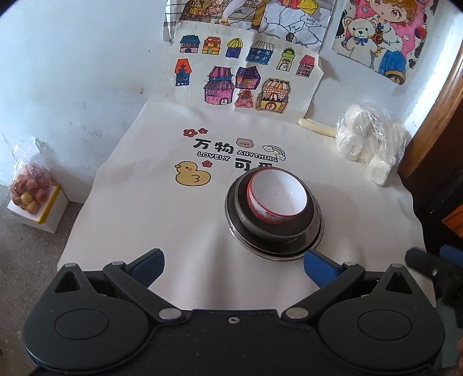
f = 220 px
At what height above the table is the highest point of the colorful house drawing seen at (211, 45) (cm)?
It reaches 19.2 cm.

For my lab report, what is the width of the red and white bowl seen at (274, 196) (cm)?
Probably around 8.4 cm.

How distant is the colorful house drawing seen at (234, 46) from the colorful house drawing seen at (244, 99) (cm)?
They're about 14.8 cm apart.

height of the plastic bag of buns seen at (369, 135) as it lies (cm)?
I'd say 14.9 cm.

